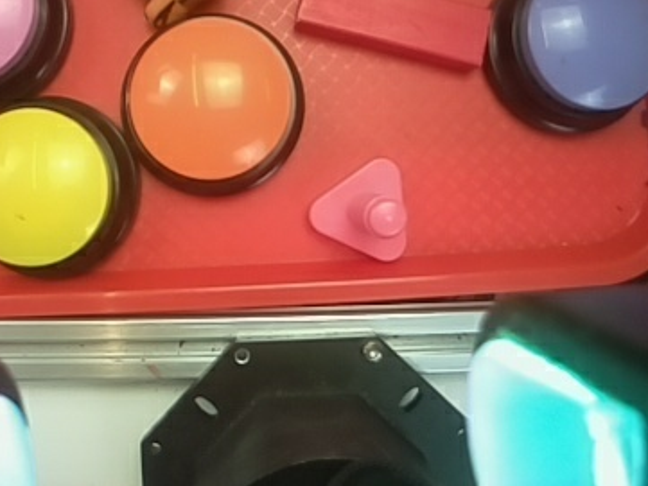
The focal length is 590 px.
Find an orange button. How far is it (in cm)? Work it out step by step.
Position in the image: (216, 97)
Opposite edges: (124, 104), (297, 104)
Apparent size = 297 - 124 = 173 px
True size ≈ 7.8 cm
Distance = focal length × true size / apparent size = 590 × 7.8 / 173 = 26.6 cm
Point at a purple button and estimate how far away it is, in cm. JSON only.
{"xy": [587, 36], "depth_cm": 26.5}
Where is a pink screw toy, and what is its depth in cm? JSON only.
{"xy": [368, 210], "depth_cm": 27.9}
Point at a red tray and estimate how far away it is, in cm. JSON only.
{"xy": [503, 250], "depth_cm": 29.7}
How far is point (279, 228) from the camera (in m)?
0.295
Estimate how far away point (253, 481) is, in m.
0.203
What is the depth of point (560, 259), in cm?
29.1
